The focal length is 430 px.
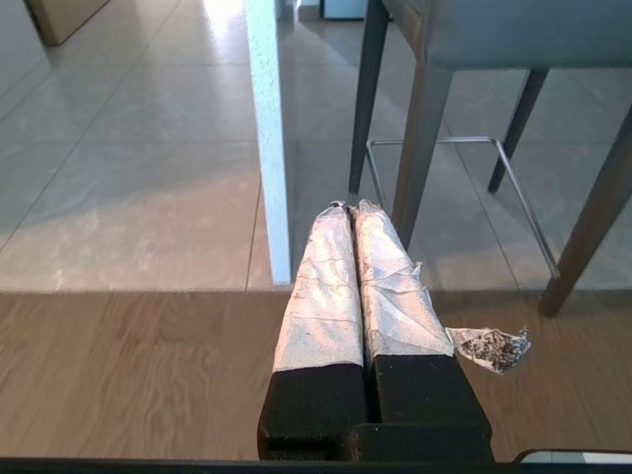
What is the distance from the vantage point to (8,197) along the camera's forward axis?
1.12 metres

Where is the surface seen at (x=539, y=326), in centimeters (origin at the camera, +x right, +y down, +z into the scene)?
(45.3, 18.1, 86.4)

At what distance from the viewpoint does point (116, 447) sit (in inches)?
27.11

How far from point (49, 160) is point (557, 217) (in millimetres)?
1421

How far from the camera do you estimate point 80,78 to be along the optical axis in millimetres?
1622

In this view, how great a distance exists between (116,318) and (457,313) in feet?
2.30

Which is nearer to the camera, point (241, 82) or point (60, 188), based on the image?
point (60, 188)

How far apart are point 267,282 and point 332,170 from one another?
1.445 feet

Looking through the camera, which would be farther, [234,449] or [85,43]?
[85,43]

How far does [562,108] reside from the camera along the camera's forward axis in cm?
150.9

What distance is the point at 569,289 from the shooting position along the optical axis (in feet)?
2.70

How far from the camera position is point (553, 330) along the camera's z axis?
0.86 m

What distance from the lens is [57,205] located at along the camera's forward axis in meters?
1.10

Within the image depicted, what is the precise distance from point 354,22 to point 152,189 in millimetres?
1447

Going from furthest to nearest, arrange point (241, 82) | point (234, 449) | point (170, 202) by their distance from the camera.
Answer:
point (241, 82)
point (170, 202)
point (234, 449)

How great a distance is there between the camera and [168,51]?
1813mm

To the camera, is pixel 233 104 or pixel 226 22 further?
pixel 226 22

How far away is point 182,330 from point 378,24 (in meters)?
0.71

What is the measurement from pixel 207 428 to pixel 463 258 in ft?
2.14

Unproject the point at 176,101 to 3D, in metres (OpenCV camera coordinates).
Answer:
(-0.494, -0.477, 1.506)

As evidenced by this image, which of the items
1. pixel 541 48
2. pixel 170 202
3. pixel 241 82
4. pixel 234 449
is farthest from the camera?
pixel 241 82

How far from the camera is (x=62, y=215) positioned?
107.2 cm

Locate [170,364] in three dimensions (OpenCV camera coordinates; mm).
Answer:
(-272, 239, 793)
